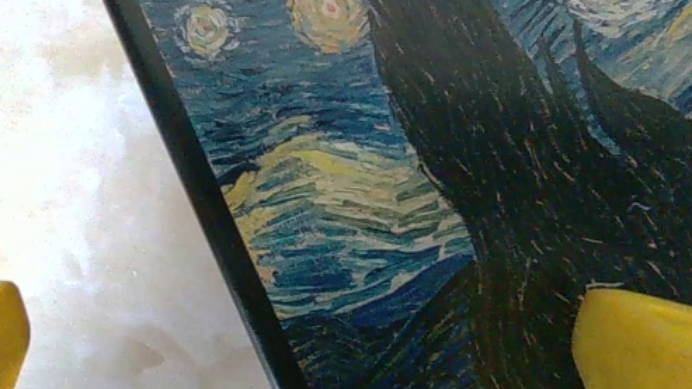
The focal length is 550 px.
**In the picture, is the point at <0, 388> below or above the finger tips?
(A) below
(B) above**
A

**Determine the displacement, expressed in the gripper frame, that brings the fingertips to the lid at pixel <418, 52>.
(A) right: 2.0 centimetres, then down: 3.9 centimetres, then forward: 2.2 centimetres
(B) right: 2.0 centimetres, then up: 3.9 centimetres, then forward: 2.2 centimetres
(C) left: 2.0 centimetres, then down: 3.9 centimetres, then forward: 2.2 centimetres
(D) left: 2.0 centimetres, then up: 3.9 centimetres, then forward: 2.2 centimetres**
B

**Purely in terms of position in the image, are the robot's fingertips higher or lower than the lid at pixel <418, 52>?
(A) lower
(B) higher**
A

